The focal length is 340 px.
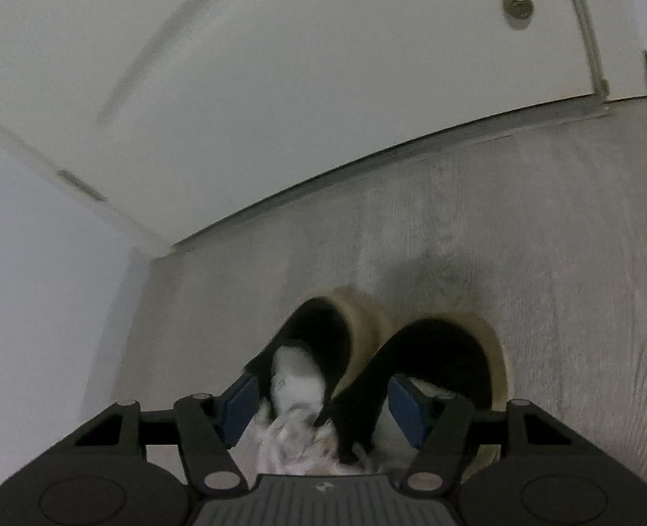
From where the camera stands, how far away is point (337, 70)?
1.010ft

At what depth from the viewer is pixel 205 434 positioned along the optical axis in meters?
0.068

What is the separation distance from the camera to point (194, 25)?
0.273m

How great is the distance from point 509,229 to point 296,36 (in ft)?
0.876

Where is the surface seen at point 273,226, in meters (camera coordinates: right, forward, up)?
(-0.071, 0.484, 0.052)

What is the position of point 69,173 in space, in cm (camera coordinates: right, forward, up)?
(-48.0, 50.3, 17.8)

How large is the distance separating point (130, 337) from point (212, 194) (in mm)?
383

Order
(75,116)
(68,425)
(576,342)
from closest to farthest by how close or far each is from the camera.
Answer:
(576,342), (75,116), (68,425)

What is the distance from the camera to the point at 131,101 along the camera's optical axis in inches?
14.31

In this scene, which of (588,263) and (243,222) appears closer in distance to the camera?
(588,263)

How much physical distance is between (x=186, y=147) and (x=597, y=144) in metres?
0.494

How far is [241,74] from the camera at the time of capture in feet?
1.070

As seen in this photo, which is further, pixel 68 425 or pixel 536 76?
pixel 68 425

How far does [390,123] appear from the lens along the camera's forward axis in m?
0.354

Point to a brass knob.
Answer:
(516,5)

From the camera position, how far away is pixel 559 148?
0.266 metres

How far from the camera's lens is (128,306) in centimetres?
66.9

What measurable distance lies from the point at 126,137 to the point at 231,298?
290mm
